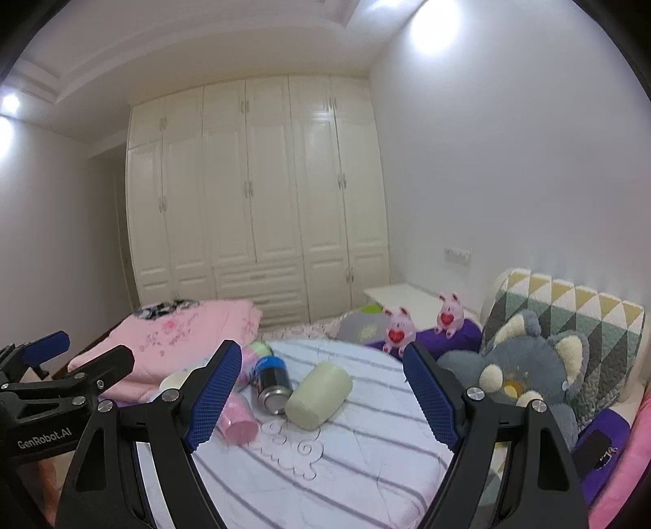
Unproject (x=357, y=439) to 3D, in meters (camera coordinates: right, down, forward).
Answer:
(0.053, 0.233, 0.309)

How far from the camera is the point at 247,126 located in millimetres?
1803

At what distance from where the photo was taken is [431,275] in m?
1.63

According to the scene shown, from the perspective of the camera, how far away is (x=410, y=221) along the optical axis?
1792 mm

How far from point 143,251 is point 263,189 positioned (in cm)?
123.1

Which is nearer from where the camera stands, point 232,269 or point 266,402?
point 266,402

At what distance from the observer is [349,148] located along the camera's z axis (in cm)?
200.5

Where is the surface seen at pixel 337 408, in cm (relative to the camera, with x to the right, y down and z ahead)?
(2.5, 20.7, 36.3)

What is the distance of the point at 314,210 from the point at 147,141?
174.3cm

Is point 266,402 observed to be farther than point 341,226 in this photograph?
No

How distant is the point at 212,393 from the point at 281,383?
1.099 ft

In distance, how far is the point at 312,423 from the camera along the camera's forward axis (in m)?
0.33

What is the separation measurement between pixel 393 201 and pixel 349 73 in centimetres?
138.8

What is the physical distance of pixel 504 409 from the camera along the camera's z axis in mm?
61

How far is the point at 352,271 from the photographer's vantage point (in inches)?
87.46

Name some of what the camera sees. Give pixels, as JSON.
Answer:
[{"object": "patterned cushion", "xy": [569, 301]}]

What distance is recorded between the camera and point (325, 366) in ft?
1.32

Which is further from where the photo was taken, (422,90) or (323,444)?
(422,90)
